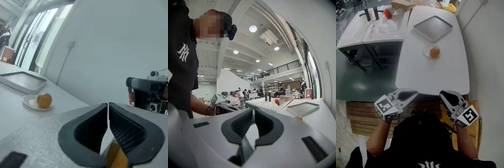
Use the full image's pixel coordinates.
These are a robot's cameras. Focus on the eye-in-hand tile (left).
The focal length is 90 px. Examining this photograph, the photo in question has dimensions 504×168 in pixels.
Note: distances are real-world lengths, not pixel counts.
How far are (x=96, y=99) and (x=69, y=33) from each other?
0.94 meters

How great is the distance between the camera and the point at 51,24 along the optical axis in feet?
5.80

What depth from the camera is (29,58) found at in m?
2.06

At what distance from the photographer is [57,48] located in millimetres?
1148

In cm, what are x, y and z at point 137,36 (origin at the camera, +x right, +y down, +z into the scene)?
(51.0, -45.1, 63.8)

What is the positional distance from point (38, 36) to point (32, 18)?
1.25m

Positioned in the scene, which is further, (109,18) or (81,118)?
(109,18)

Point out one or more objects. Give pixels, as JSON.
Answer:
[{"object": "tray", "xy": [23, 81]}]

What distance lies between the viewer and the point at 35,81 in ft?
2.40

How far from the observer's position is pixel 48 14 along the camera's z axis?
198.4cm

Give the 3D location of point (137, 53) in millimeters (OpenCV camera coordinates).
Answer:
(483, -266, 651)

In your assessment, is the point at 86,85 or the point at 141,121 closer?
the point at 141,121

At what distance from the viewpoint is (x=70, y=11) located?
3.517ft

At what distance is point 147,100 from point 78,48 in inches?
36.96

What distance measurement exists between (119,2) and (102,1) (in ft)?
0.87

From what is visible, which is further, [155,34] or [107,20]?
[107,20]

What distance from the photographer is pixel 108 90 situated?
2.589 ft

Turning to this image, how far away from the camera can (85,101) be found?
0.90 metres
